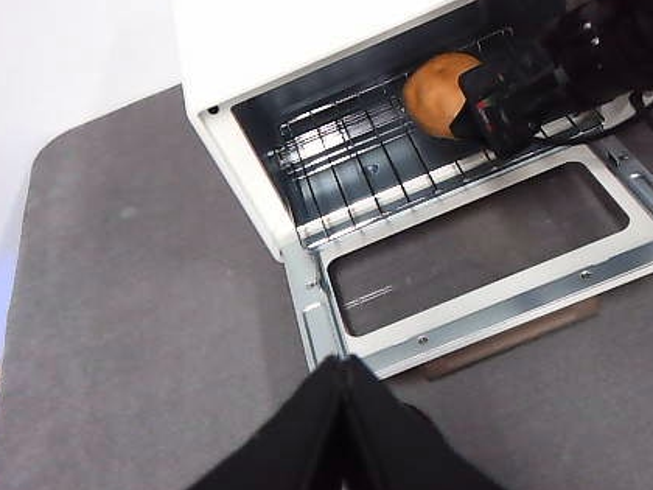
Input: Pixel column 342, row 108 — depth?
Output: 0.697 m.
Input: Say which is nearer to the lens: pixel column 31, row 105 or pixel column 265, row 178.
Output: Pixel column 265, row 178.
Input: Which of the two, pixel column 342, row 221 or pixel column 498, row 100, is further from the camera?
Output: Pixel column 342, row 221.
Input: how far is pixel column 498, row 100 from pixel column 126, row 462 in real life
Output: 0.400 m.
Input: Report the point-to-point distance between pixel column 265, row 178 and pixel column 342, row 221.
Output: 0.088 m.
